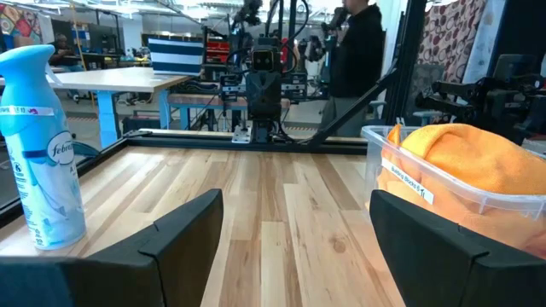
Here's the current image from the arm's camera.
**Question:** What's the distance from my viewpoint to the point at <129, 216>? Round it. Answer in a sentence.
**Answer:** In this image, the depth of the point at <129, 216> is roughly 0.43 metres.

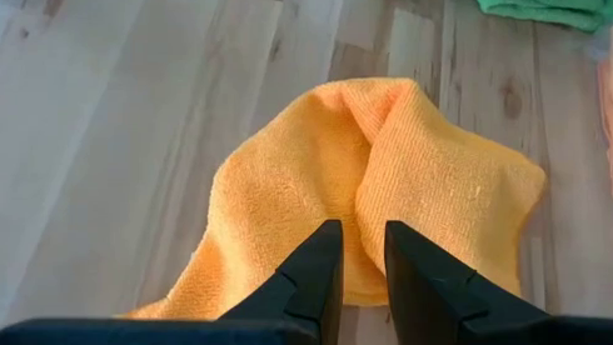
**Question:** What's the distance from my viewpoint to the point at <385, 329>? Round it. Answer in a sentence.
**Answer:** In this image, the depth of the point at <385, 329> is roughly 0.24 metres.

